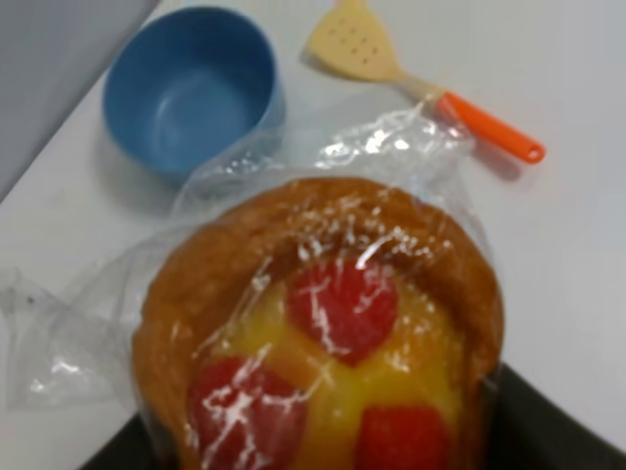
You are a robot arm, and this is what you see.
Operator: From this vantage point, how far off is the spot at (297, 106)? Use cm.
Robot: 40.4
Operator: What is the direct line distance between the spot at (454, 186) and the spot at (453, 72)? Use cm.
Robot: 8.5
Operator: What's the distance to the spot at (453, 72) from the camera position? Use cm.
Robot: 39.3
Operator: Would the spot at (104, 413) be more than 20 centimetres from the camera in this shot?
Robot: Yep
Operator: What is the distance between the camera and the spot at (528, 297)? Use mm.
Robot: 333
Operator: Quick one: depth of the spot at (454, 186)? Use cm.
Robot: 35.8
